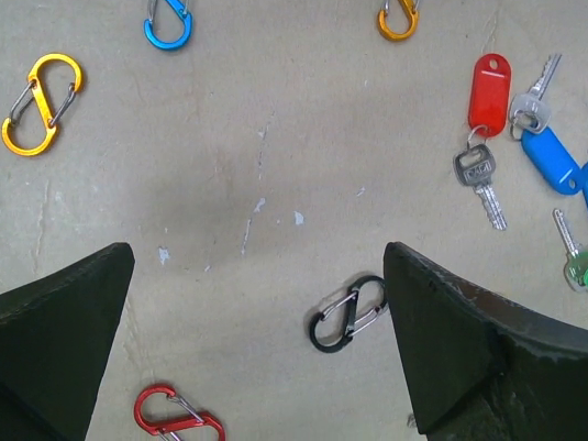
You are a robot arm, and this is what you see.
From the camera, which is not to the right of the other, the orange S-clip at (34, 86) or the bare silver key at (474, 165)?
=> The orange S-clip.
Suppose the image were accidentally flipped horizontally. Would the bare silver key at (474, 165) then show up to the left or right of the orange S-clip at (34, 86)?
=> Left.
